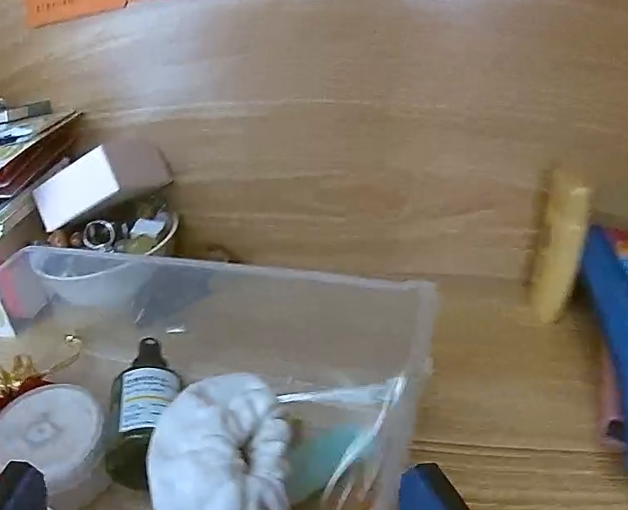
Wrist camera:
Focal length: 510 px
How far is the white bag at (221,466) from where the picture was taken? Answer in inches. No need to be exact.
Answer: about 6 inches
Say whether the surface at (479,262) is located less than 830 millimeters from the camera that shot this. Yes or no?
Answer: yes
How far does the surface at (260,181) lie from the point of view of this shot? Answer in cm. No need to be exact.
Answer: about 36 centimeters
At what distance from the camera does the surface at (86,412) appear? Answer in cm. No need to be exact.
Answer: about 22 centimeters
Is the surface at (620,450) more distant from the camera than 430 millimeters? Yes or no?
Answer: no
